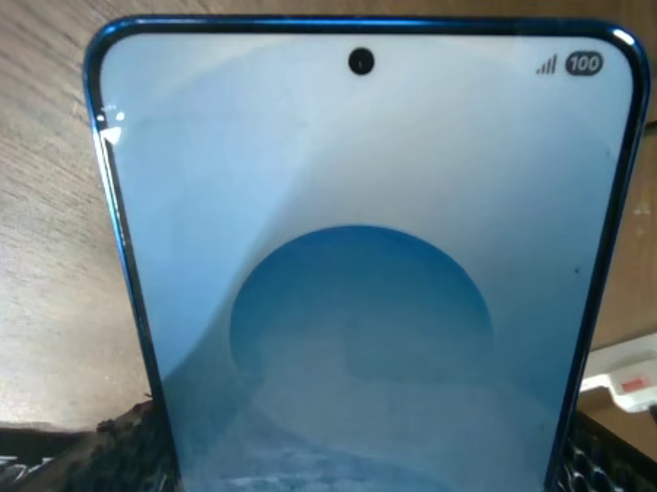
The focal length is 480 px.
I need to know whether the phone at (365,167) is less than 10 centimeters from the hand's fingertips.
yes

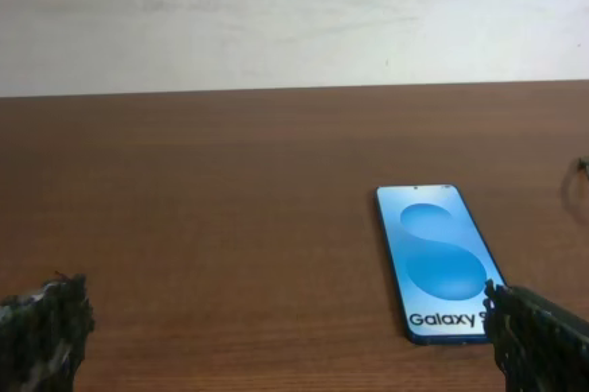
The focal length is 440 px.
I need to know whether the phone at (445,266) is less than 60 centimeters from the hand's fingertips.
yes

